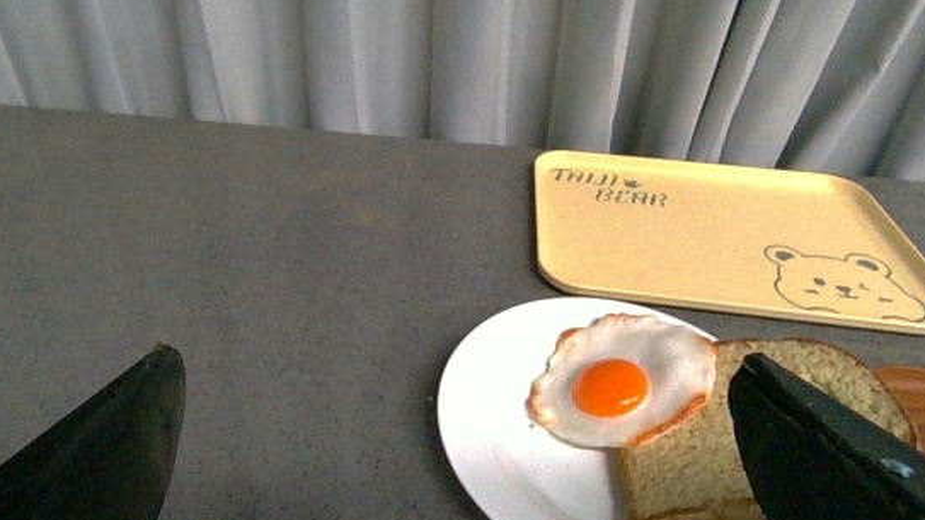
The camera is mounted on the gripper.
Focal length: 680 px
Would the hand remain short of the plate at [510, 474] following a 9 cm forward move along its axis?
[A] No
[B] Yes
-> B
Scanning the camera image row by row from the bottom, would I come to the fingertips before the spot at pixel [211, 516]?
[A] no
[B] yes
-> A
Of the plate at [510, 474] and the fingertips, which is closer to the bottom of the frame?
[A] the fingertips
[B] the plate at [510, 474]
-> B
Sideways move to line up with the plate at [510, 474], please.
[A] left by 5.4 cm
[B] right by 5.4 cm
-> B
